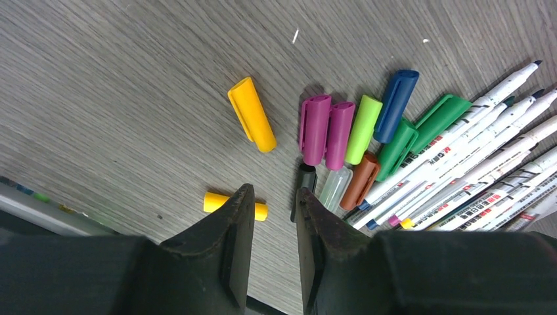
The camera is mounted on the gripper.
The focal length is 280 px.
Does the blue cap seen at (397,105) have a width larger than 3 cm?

No.

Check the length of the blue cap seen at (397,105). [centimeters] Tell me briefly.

4.1 cm or so.

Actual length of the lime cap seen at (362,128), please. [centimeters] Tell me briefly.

4.1 cm, roughly.

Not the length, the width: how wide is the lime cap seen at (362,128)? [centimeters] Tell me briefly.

1.2 cm wide.

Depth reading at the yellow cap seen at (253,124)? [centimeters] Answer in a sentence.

That's 14.9 cm.

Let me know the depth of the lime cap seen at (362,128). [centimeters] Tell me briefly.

Roughly 15.9 cm from the viewpoint.

